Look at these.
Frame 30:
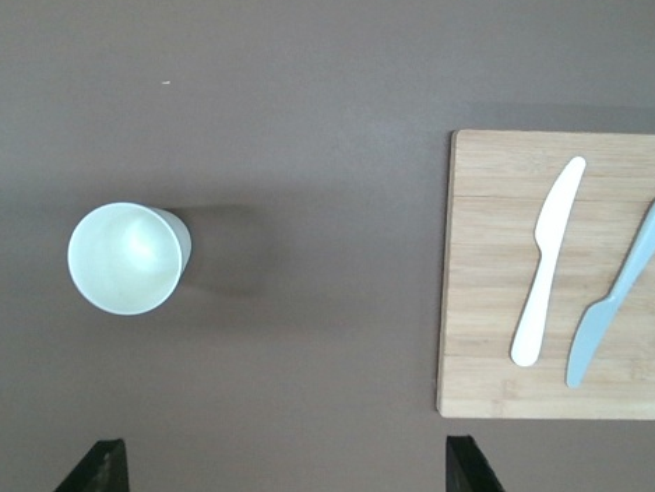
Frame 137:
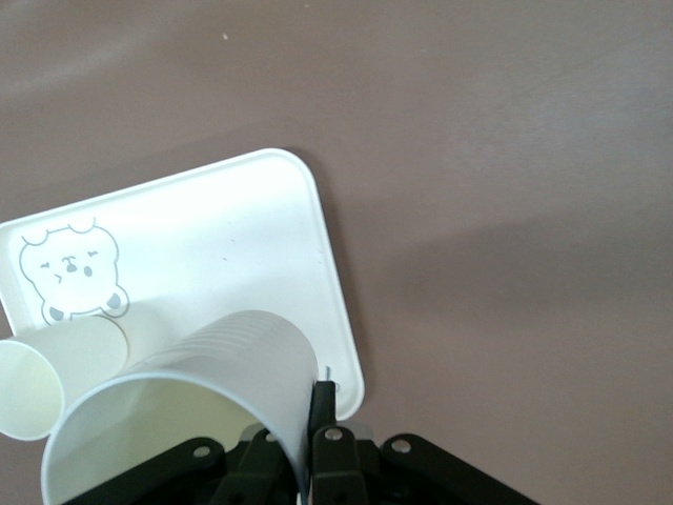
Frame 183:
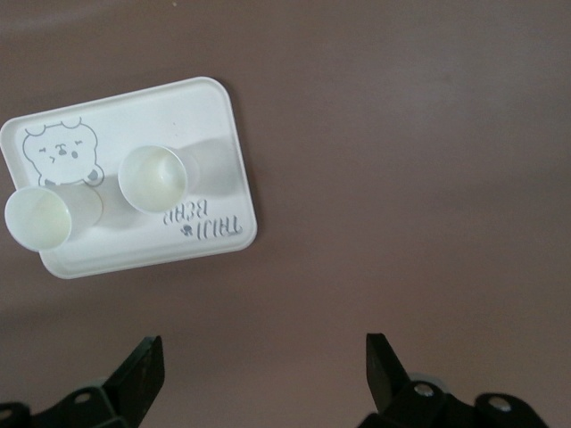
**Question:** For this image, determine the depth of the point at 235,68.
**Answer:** 41.9 centimeters

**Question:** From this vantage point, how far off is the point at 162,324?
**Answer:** 50.2 centimeters

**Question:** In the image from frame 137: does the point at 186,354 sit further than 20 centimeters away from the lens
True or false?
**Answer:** False

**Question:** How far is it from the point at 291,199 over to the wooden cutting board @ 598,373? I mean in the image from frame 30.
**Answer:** 29.6 centimeters

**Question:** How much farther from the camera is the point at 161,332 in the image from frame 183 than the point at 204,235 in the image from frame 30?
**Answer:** 6.6 centimeters

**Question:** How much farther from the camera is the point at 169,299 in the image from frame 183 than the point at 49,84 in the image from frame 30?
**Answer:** 7.3 centimeters

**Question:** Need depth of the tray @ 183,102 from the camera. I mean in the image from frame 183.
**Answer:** 43.0 centimeters

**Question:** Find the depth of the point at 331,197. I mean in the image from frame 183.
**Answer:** 44.8 centimeters

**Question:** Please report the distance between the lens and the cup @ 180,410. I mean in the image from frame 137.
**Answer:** 16.3 centimeters

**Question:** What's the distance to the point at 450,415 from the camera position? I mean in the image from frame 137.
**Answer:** 32.1 centimeters

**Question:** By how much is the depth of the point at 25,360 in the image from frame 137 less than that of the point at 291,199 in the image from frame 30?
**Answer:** 13.4 centimeters

